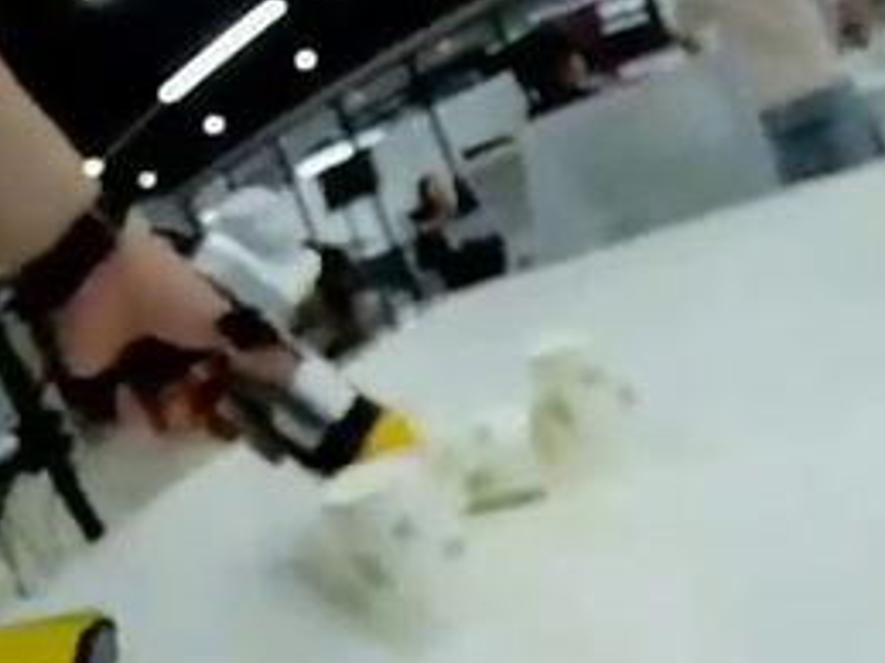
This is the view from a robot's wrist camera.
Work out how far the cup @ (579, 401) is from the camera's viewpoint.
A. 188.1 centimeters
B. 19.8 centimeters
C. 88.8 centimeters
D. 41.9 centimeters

D. 41.9 centimeters

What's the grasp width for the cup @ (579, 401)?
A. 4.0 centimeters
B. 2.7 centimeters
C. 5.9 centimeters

C. 5.9 centimeters

